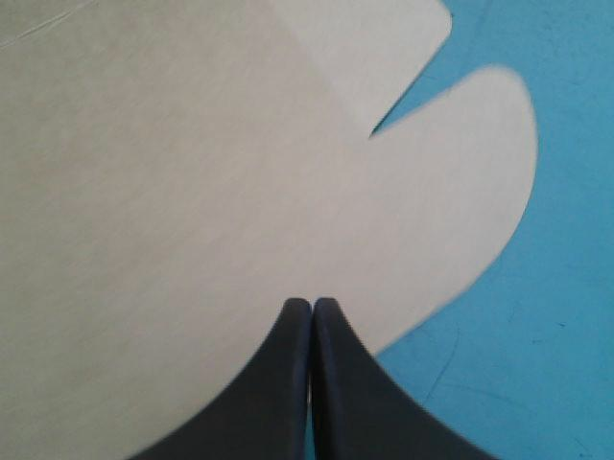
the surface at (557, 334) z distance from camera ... 259 mm.
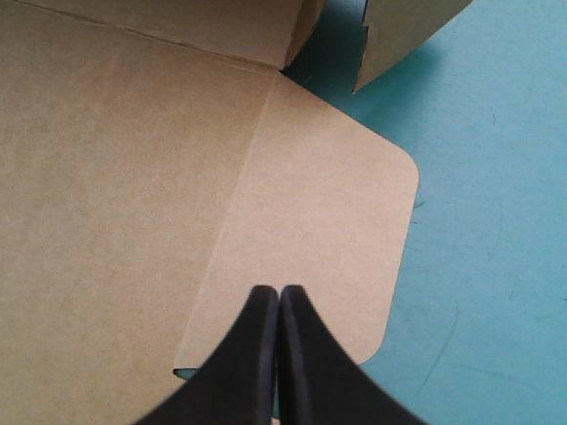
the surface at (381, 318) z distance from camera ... 253 mm.
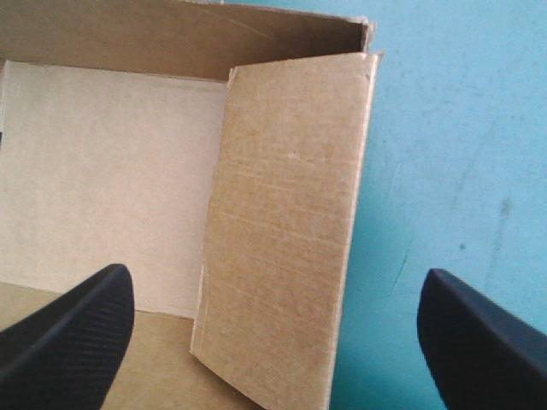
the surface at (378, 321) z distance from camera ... 286 mm.
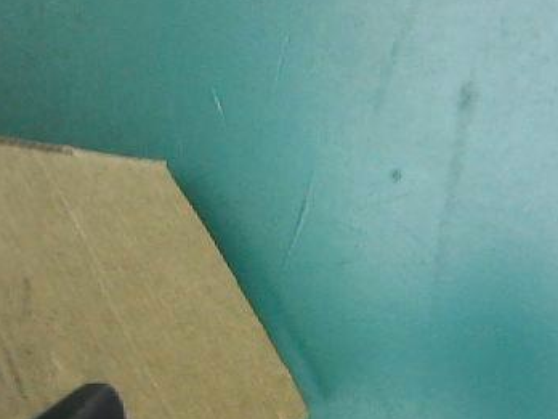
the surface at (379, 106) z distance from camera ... 288 mm.
